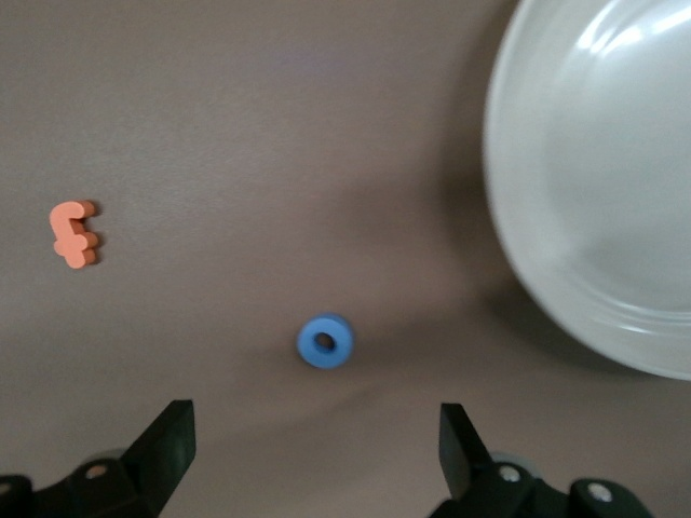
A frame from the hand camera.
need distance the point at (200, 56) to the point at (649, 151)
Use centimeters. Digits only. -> 19.3
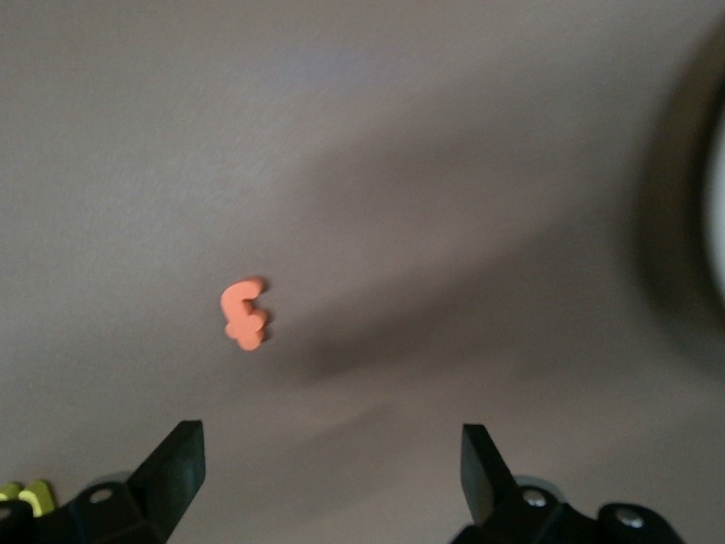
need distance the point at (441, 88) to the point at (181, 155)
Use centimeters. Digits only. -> 10.9
